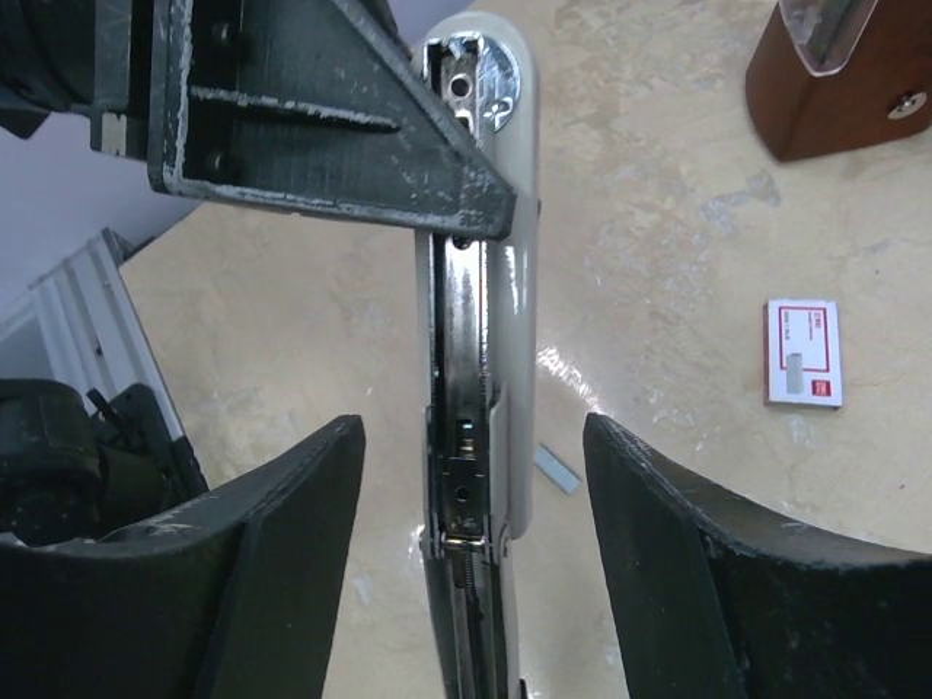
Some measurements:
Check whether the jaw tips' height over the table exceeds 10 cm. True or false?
True.
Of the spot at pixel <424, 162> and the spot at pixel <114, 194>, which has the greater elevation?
The spot at pixel <424, 162> is higher.
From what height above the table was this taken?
It's 36.5 cm up.
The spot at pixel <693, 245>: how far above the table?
It's 0.0 cm up.
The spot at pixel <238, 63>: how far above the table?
It's 28.2 cm up.
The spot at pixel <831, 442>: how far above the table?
It's 0.0 cm up.
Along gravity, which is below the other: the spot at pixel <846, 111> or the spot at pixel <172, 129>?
The spot at pixel <846, 111> is lower.
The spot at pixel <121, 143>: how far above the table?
It's 28.9 cm up.
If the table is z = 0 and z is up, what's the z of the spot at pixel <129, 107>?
It's 29.0 cm up.
